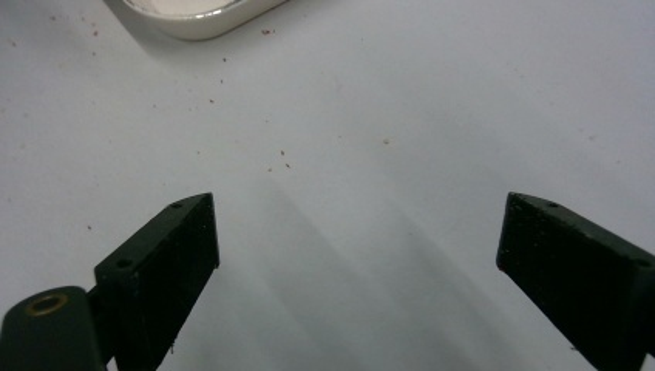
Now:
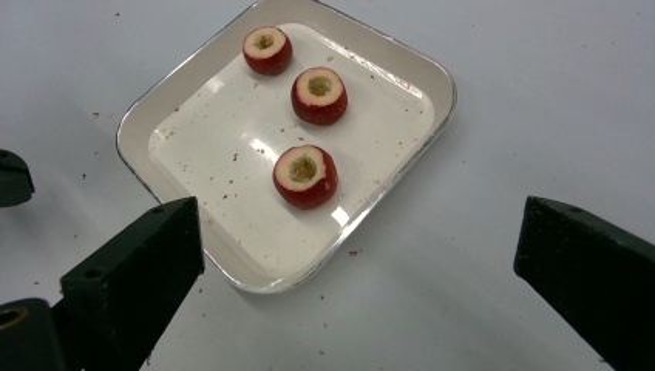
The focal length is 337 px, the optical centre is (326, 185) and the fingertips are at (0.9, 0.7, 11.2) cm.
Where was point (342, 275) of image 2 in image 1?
[249, 47]
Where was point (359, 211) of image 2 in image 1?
out of view
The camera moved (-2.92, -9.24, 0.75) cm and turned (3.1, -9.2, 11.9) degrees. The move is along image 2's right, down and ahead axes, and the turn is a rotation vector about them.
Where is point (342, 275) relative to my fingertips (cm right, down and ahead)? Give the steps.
In image 1: (249, 47)
Lens distortion: small
Without the rotation = (249, 47) rotated by (-3.1, 9.2, -11.9) degrees = (281, 84)
Shift in y = 84 − 275 = -191 px
Pixels from centre = 84 − 185 = -101 px
Depth = (focal length × move down − pixels from centre × move ahead) / shift = (337 × (-9.24) − (-101) × 0.75) / (-191) = (-3113.88 − (-75.75)) / (-191) = -3038.13 / (-191) = 15.9 cm
Right of the camera = (x − centre x) × depth / focal length = (342 − 326) × 15.9 / 337 = 0.8 cm
Down from the camera = (y − centre y) × depth / focal length = (275 − 185) × 15.9 / 337 = 4.2 cm
From the fingertips = (right, down, depth) − fingertips = (0.8, 4.2, 15.9) − (0.9, 0.7, 11.2) = (-0.1, 3.5, 4.7) cm
Would the fingertips close on that exact spot? no
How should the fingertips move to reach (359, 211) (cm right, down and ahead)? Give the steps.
In image 1: out of view, so can't triangulate
Depth ≈ 16.3 cm
Right of the camera = (x − centre x) × depth / focal length = (359 − 326) × 16.3 / 337 = 1.6 cm
Down from the camera = (y − centre y) × depth / focal length = (211 − 185) × 16.3 / 337 = 1.3 cm
From the fingertips = (right, down, depth) − fingertips = (1.6, 1.3, 16.3) − (0.9, 0.7, 11.2) = (0.7, 0.6, 5.1) cm
Would the fingertips close on that exact spot? no
